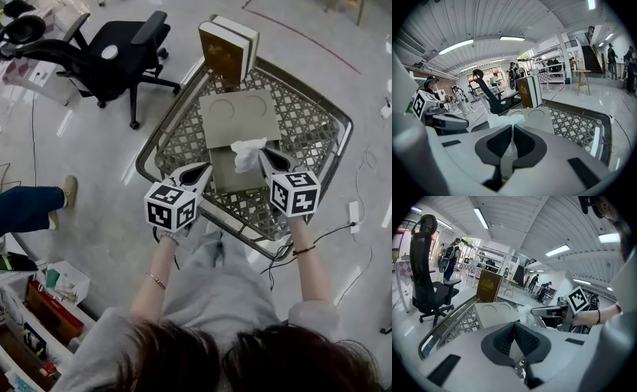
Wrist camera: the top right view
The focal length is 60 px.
Could you figure out which of the tissue at (x=503, y=120) and point (x=565, y=74) is farther away?
(A) point (x=565, y=74)
(B) the tissue at (x=503, y=120)
Answer: A
Could you figure out which of point (x=502, y=56) and point (x=469, y=53) is farther away?
(A) point (x=502, y=56)
(B) point (x=469, y=53)
Answer: A
Could you figure out which of point (x=524, y=84) and point (x=537, y=64) is farther away?
(A) point (x=537, y=64)
(B) point (x=524, y=84)
Answer: A
Could you figure out which of point (x=472, y=107) and point (x=566, y=89) is farther away?
(A) point (x=472, y=107)
(B) point (x=566, y=89)
Answer: A
Straight-line distance, the tissue at (x=503, y=120) to point (x=566, y=89)?
(A) 1.49 m
(B) 2.69 m
(C) 4.83 m
(D) 8.67 m
Answer: B
